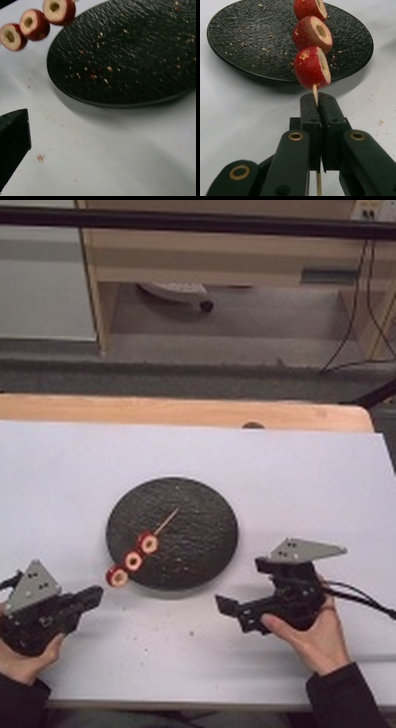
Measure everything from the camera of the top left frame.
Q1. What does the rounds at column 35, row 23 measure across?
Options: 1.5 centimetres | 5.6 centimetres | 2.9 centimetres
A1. 2.9 centimetres

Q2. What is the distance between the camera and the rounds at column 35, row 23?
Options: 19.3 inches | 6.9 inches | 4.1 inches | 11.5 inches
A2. 6.9 inches

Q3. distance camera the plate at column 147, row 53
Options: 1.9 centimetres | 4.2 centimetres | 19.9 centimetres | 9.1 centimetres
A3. 19.9 centimetres

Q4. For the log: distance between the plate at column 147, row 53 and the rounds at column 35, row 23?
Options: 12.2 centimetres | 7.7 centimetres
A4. 12.2 centimetres

